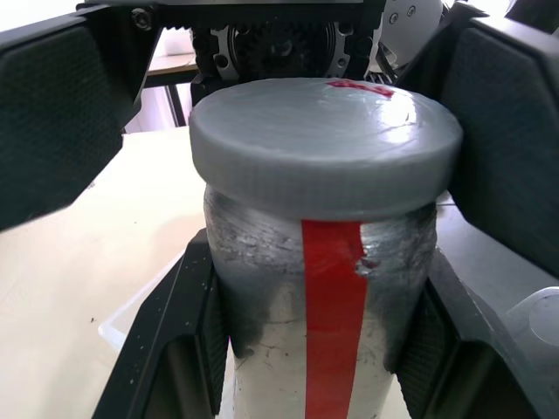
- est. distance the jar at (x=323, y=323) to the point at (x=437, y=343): 2.2 centimeters
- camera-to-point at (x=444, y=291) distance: 6.5 centimeters
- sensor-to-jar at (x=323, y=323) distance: 6.1 centimeters
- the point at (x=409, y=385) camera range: 7.3 centimeters
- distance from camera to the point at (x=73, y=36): 6.6 centimeters
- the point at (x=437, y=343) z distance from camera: 6.3 centimeters
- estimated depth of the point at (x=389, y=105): 6.6 centimeters
